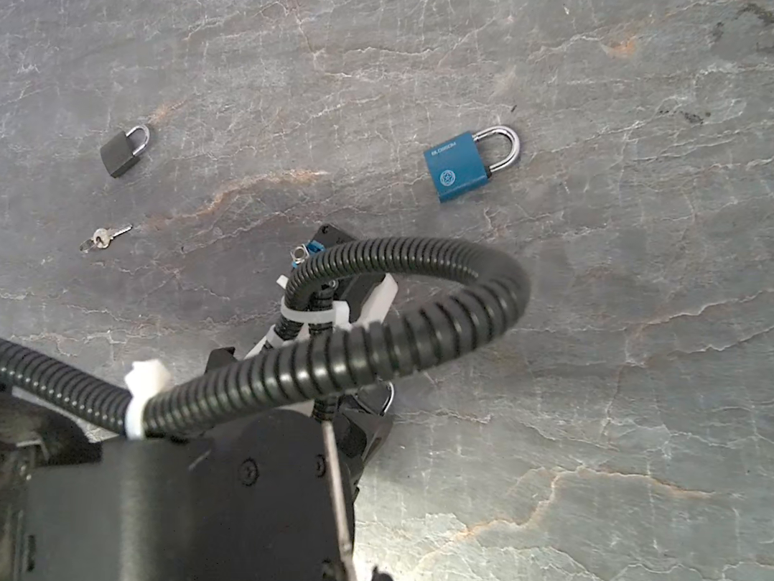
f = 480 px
Input: Should I tell a person facing the camera to turn to their right from the lock at [118, 154] to find the blue padlock at [454, 159]?
Output: no
Input: To separate the blue padlock at [454, 159] from the lock at [118, 154] by inserting the gripper between them, on which side of the blue padlock at [454, 159] does it enter in the image, left or right?
Output: left
